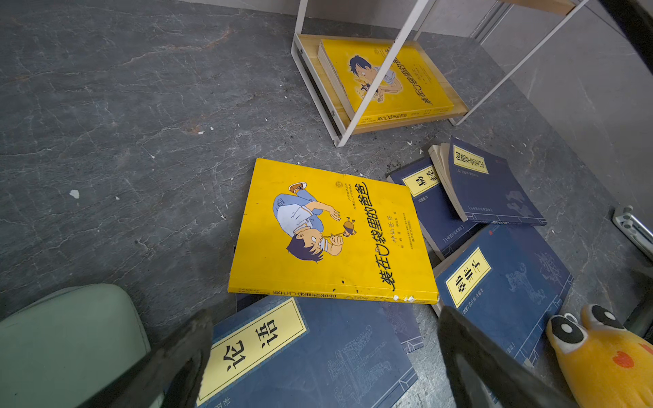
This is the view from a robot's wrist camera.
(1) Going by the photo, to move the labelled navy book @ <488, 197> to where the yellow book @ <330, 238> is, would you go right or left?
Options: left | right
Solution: left
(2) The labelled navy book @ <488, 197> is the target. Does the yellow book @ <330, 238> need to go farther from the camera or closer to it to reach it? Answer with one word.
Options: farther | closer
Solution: farther
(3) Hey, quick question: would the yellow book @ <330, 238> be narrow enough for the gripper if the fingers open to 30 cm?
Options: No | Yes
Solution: Yes
